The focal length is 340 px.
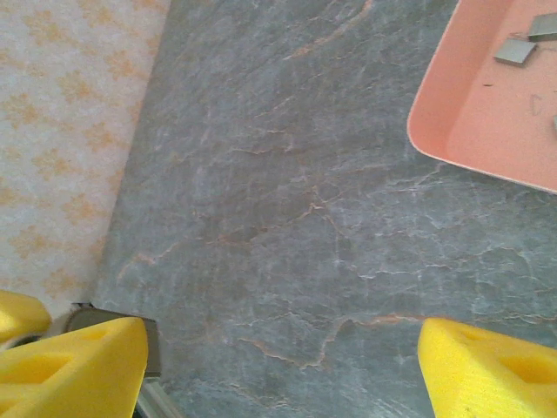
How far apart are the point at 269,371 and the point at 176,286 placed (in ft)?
0.578

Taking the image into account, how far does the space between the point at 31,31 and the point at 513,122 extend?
685 mm

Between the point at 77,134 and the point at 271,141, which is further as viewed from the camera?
the point at 77,134

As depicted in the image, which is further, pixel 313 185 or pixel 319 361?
pixel 313 185

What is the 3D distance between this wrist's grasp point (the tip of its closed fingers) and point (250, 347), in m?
0.233

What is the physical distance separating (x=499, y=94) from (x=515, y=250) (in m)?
0.093

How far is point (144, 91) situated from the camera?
680 millimetres

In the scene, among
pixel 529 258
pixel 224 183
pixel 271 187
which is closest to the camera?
pixel 529 258

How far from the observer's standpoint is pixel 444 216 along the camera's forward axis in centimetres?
21.2

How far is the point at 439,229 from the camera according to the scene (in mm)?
213

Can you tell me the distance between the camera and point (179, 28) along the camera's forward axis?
55.8 centimetres

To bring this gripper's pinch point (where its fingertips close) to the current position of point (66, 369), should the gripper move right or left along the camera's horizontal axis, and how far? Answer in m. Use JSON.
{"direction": "left", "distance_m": 0.042}

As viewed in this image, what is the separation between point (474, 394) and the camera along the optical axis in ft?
0.224

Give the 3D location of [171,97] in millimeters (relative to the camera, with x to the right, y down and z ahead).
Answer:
(-170, -168, 524)

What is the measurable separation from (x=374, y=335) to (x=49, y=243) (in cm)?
61.5

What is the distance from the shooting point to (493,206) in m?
0.195

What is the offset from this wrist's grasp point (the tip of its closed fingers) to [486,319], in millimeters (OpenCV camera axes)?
(112, 27, 93)

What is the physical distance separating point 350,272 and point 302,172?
0.099 meters

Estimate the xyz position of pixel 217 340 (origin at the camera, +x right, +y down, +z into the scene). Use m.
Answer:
(-0.065, 0.135, 0.339)

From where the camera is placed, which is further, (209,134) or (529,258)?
(209,134)

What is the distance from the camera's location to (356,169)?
26.5cm

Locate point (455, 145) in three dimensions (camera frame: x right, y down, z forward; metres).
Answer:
(0.110, -0.038, 0.215)

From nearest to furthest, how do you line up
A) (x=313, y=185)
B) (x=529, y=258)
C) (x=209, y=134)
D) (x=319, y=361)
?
(x=529, y=258), (x=319, y=361), (x=313, y=185), (x=209, y=134)

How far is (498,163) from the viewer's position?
7.72 inches

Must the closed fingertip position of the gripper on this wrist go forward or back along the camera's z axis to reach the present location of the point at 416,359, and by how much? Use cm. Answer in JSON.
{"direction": "forward", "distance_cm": 11.4}

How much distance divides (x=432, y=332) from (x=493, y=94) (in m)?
0.180

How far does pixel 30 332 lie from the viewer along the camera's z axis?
129 mm
